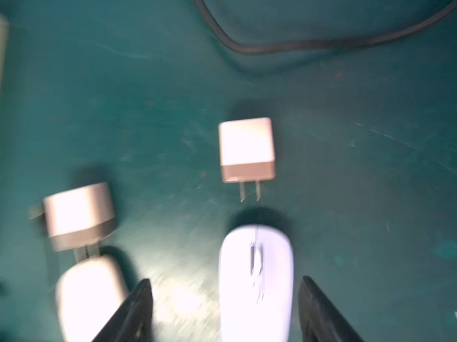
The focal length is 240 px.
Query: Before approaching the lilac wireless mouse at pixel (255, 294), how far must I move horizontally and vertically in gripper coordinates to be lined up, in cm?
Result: right by 2.7 centimetres, down by 8.1 centimetres
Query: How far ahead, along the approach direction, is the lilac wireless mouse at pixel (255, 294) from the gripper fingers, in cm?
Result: 6.1 centimetres
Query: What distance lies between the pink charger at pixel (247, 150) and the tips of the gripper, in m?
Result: 0.112 metres
